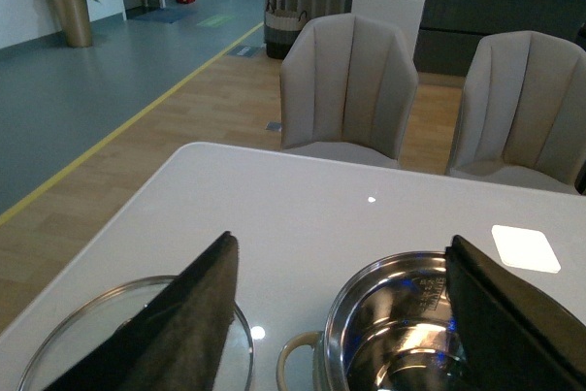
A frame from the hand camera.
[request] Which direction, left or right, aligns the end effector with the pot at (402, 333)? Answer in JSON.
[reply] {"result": "right"}
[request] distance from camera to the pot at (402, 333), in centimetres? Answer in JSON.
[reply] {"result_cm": 39.6}
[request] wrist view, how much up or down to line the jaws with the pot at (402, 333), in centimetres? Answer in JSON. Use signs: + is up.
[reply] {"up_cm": -27.9}
